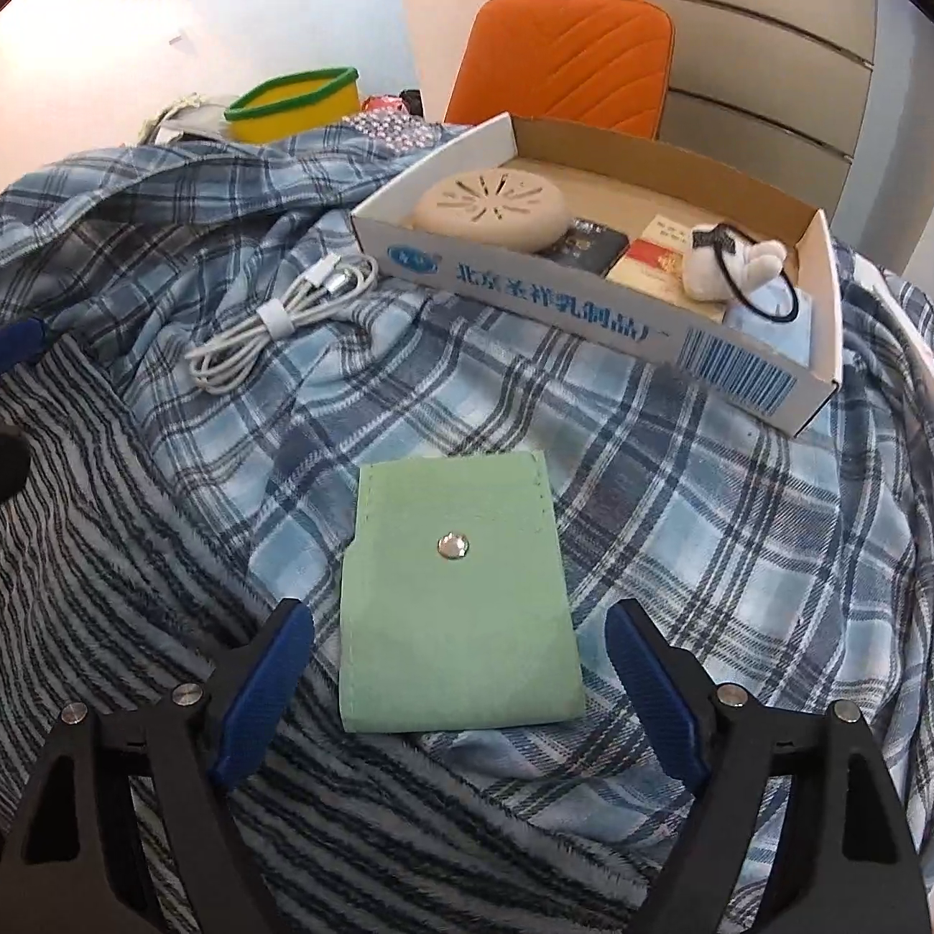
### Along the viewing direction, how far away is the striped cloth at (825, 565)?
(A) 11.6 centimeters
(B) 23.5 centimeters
(A)

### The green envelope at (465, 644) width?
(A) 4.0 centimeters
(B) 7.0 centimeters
(B)

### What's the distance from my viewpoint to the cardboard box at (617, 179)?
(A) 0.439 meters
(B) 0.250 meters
(B)

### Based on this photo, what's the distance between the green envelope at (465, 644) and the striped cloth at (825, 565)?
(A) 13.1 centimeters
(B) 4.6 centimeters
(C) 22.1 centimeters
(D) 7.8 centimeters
(A)

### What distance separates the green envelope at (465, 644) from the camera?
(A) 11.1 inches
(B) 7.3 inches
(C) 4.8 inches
(C)

